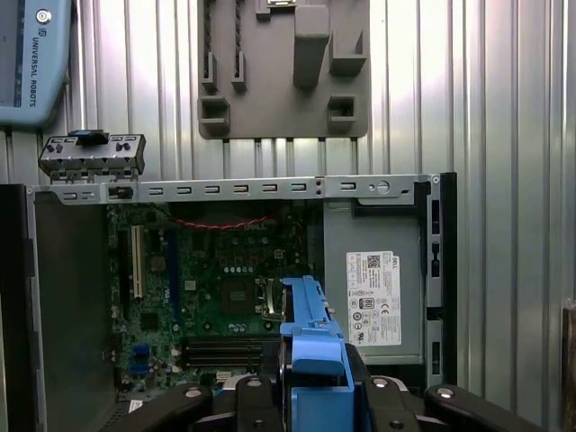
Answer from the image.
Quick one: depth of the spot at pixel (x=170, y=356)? Looks like 43.7 cm.
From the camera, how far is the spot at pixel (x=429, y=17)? I'd estimate 43.5 cm.
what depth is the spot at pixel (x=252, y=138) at Around 43.9 cm.
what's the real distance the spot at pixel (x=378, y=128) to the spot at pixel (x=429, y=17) approx 15.0 cm
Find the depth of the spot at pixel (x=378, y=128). Roughly 44.1 cm from the viewpoint.
